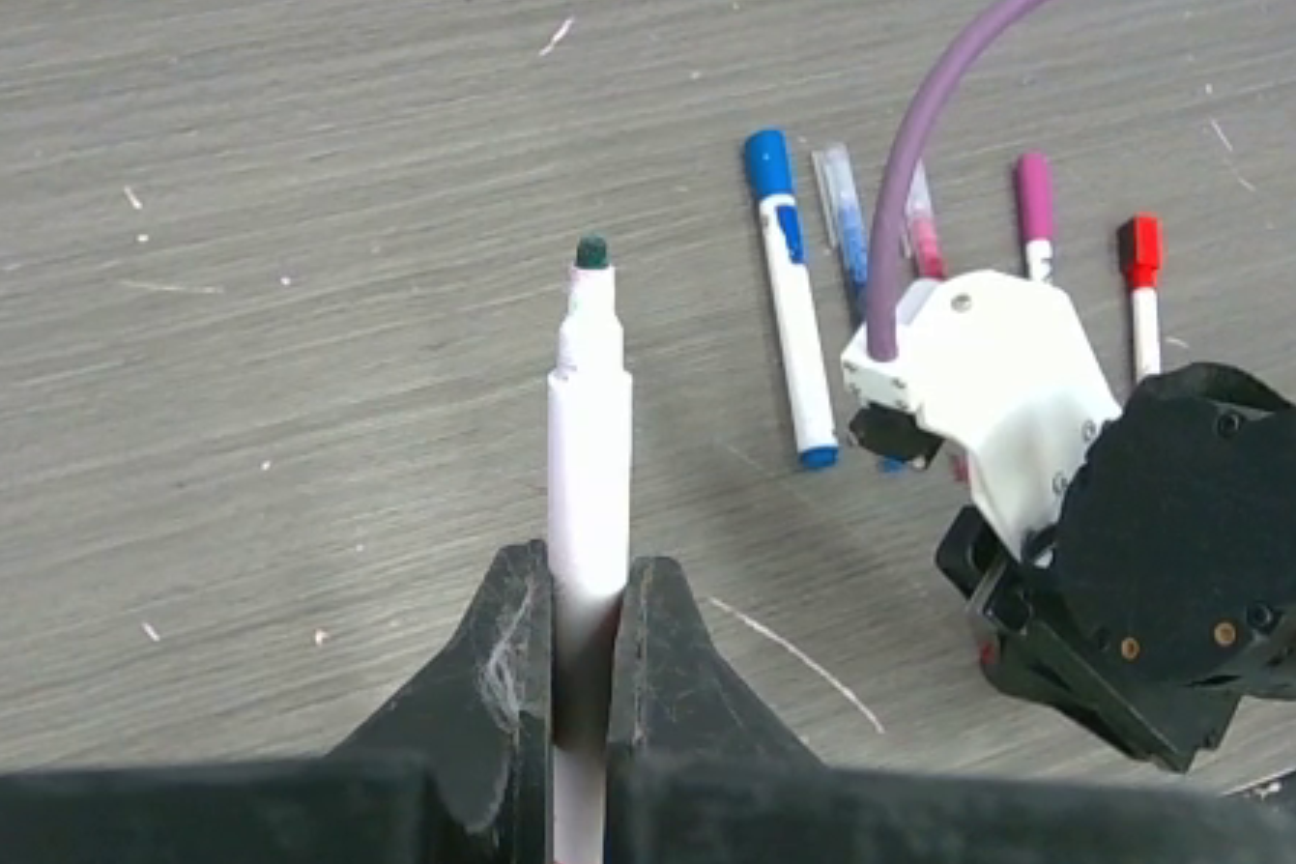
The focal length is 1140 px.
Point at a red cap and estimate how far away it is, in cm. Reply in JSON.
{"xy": [1140, 242], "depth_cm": 48.2}
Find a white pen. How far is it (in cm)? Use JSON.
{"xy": [592, 387], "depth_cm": 11.7}
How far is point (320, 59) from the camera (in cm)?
46.3
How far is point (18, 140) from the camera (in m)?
0.433
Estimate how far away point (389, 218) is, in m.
0.446
